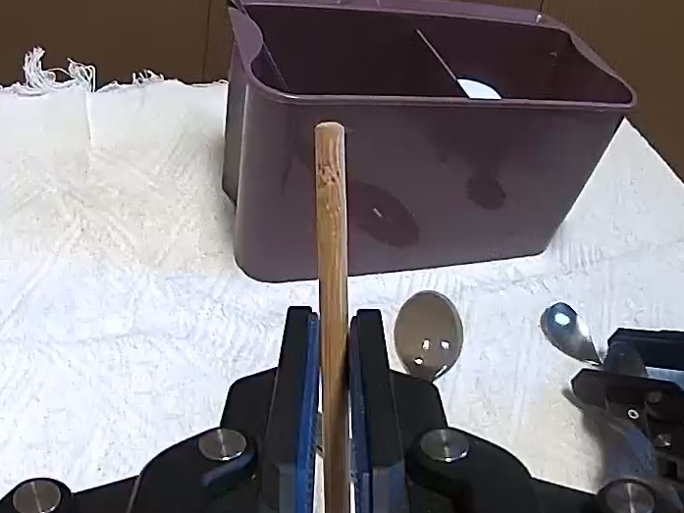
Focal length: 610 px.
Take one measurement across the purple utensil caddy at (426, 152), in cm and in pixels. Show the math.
Real size ≈ 13.4 cm
Endpoints: (423, 267), (432, 0)
Size in the image = sqrt((432 - 423)^2 + (267 - 0)^2) = 267 px
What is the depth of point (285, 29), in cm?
27.5
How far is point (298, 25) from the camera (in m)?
0.276
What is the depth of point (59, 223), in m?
0.274
